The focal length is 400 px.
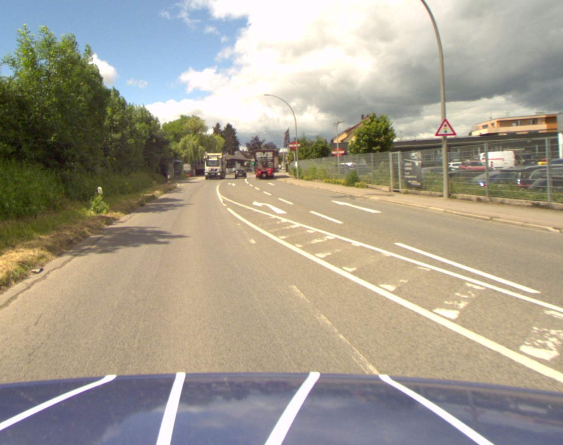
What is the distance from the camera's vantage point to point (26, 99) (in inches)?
478

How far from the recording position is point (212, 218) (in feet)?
43.7

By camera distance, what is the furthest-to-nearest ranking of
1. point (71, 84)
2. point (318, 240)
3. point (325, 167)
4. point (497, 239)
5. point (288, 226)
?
point (325, 167)
point (71, 84)
point (288, 226)
point (497, 239)
point (318, 240)

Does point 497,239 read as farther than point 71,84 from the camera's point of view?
No

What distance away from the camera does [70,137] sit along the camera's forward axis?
13.8 m

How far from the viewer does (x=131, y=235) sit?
32.1 feet

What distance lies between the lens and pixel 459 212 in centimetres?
1478

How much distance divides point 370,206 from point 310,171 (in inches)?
980

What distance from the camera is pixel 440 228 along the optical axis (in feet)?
38.2

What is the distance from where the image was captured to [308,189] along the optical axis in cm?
2882

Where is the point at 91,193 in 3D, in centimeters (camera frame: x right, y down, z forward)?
(-787, -112, 1500)

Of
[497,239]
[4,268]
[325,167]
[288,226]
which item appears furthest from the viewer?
[325,167]

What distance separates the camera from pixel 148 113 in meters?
43.1

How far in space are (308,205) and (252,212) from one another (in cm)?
358

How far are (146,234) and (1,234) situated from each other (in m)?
3.53

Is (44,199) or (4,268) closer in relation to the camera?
(4,268)

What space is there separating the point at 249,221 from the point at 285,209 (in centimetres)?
386

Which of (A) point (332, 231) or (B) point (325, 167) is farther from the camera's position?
(B) point (325, 167)

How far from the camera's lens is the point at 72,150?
13.3 m

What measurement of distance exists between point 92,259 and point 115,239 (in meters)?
2.22

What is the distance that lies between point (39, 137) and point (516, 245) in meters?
14.5

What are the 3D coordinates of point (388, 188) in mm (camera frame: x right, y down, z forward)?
(5430, -1985, 23922)

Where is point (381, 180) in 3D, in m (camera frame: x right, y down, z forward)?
(5.41, -2.56, 25.28)
